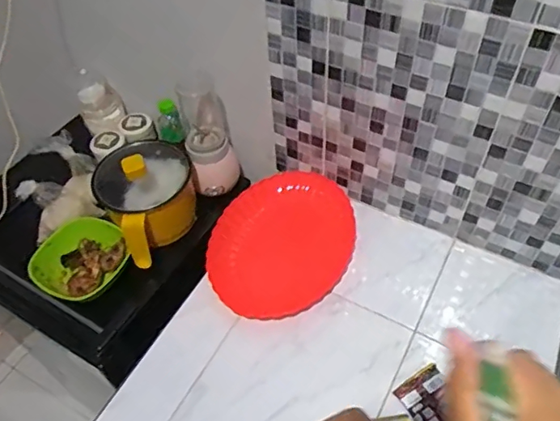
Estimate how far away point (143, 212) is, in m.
0.819
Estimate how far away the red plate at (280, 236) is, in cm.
85.5
